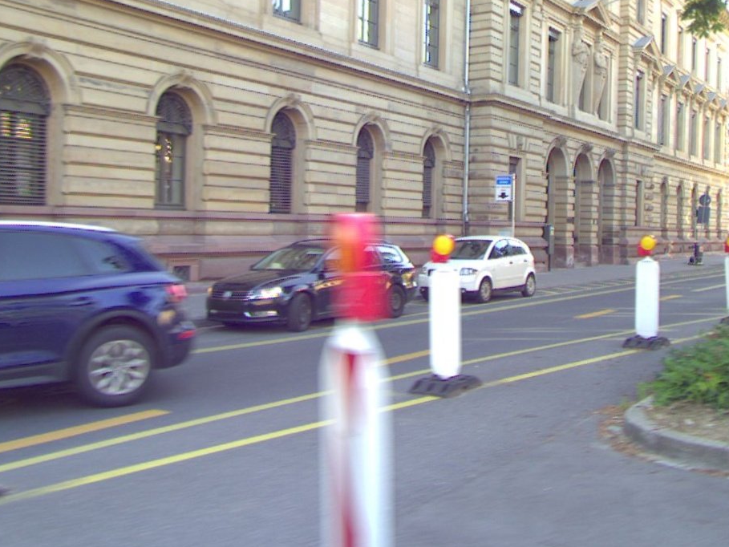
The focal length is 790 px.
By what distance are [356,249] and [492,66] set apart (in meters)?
25.3

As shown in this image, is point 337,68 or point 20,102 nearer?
point 20,102

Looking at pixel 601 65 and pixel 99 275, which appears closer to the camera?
pixel 99 275

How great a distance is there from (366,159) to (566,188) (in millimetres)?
12622

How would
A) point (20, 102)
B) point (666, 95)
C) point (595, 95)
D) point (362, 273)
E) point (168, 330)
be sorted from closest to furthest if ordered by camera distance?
point (362, 273), point (168, 330), point (20, 102), point (595, 95), point (666, 95)

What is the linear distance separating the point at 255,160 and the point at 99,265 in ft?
37.9

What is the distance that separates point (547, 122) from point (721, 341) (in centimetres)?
2494

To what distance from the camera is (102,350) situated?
23.4 feet

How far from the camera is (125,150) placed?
15.4 meters

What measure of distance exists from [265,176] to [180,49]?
13.6 feet

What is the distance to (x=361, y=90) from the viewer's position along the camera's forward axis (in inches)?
850

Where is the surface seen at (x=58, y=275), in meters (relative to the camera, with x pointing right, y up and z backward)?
(-2.67, -0.01, -6.89)

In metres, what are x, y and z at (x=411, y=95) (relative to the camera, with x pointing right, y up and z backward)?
(1.44, 5.24, -23.88)

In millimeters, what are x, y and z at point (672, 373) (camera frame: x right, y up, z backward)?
(2597, -800, -6752)

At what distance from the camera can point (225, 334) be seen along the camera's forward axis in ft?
36.2

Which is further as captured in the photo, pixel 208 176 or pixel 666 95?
pixel 666 95

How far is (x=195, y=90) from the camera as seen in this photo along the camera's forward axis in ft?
55.3

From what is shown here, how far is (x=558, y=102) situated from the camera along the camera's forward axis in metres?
31.6

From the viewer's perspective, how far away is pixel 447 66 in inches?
997

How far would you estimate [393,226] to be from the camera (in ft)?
76.1

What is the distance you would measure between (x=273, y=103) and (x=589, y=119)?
18168 mm

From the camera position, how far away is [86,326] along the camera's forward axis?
277 inches

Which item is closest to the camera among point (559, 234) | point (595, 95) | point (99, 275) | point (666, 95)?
point (99, 275)
